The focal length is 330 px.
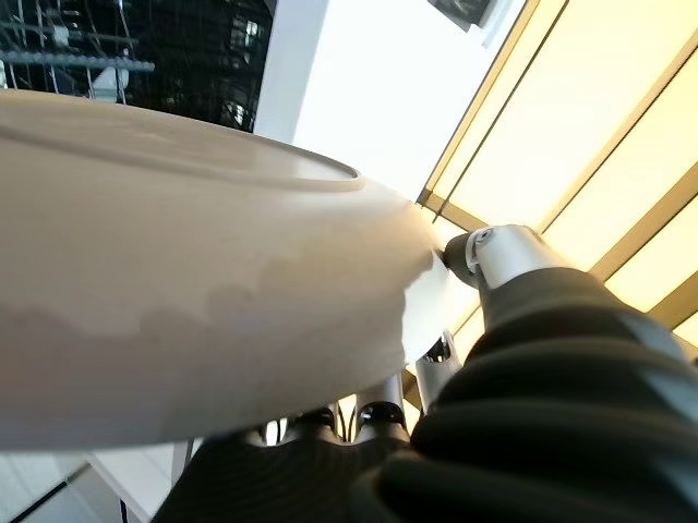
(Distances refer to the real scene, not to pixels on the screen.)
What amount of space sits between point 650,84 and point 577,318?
0.802m

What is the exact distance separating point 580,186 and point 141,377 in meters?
0.853

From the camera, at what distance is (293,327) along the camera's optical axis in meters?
0.072

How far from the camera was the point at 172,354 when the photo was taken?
6.1 cm

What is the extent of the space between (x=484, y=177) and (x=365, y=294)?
788 millimetres

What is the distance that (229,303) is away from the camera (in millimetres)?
67

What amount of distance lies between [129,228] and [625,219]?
2.913 ft

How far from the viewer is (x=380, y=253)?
90 mm

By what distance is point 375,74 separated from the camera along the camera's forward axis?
344 millimetres

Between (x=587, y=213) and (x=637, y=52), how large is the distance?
29.7 centimetres

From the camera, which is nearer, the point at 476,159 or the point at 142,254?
the point at 142,254

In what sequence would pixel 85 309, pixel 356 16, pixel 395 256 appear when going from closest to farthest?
pixel 85 309, pixel 395 256, pixel 356 16

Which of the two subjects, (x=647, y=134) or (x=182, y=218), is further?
(x=647, y=134)

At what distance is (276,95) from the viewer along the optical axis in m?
0.264

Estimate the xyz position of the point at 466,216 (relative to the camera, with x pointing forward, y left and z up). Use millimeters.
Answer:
(828, -295, 124)

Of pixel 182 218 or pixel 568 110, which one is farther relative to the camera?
pixel 568 110

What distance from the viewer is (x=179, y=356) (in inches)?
2.43

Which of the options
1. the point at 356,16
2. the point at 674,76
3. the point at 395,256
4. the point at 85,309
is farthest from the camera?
the point at 674,76

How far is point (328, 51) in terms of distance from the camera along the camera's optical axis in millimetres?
259

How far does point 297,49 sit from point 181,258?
237 mm

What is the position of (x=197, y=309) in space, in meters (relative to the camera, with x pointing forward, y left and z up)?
(0.064, 0.029, -0.008)

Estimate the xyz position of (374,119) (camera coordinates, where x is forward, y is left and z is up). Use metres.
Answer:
(0.391, -0.032, 0.172)

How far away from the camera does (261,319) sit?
0.069m
